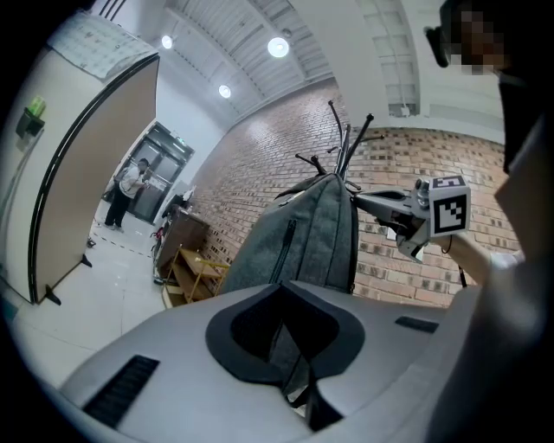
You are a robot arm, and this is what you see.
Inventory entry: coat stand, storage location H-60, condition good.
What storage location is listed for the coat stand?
The coat stand's storage location is H-60.
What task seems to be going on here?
Hanging up or taking down a backpack
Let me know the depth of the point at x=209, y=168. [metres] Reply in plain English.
About 3.14 meters from the camera.
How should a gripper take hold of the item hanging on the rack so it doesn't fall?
Grip it firmly by its top loop or strap and lift it clear of the hook before moving away.
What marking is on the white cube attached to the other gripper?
It has a black and white square marker pattern, like a fiducial tag.
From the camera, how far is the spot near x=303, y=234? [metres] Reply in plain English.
Its depth is about 0.20 meters.
